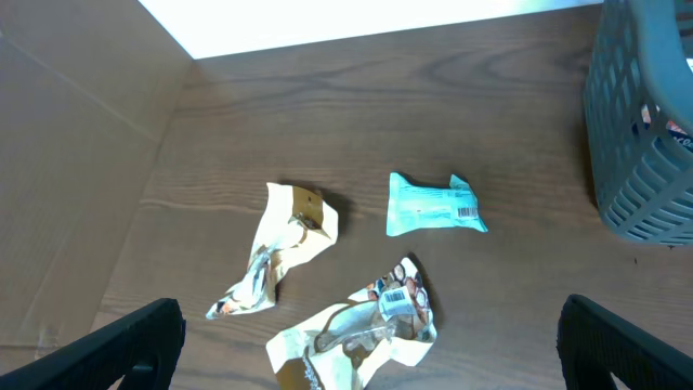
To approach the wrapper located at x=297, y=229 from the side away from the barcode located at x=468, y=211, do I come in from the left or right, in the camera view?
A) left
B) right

A) left

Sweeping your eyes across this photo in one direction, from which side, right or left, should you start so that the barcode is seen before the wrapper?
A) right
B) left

A) right

